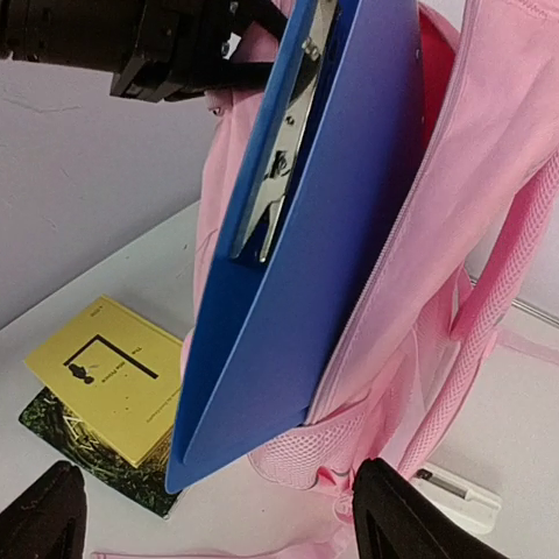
The book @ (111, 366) lands on which side, right or left, if the image is flipped top-to-bottom?

Left.

Should a stitched panorama frame go on the right or left edge to reveal more space on the side of the gripper opposite the book?

Right.

